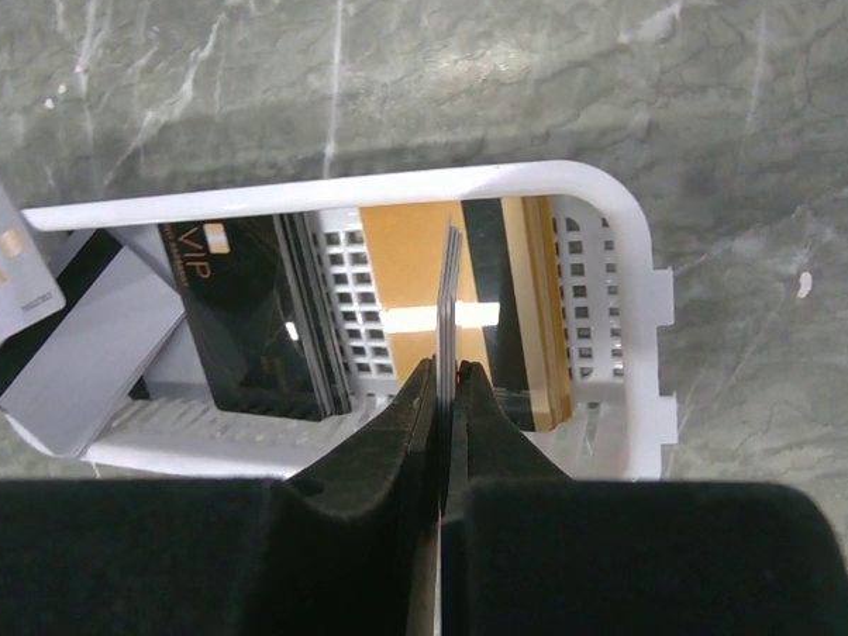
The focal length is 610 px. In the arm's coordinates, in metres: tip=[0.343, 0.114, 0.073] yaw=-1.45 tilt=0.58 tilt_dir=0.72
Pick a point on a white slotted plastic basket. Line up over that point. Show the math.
White slotted plastic basket: pixel (175, 438)
Going straight down, the gripper lands at: (511, 298)
Offset right in the image: about -0.133 m
Offset up in the image: about -0.072 m
Image right, in the arm's axes = (cos(yaw), sin(yaw)) = (cos(-1.45), sin(-1.45)) = (0.121, -0.993)
Image up, in the arm's axes = (-sin(yaw), cos(yaw)) = (0.993, 0.121)
Move = offset right * image right + offset up * image up = -0.133 * (0.121, -0.993) + (-0.072) * (0.993, 0.121) = (-0.088, 0.123) m
New position = tip + move = (0.343, 0.114) + (-0.088, 0.123) = (0.255, 0.237) m
Distance to move = sqrt((-0.088)^2 + 0.123^2) = 0.151 m
Lined up already (within 0.02 m)? 0.151 >= 0.02, so no
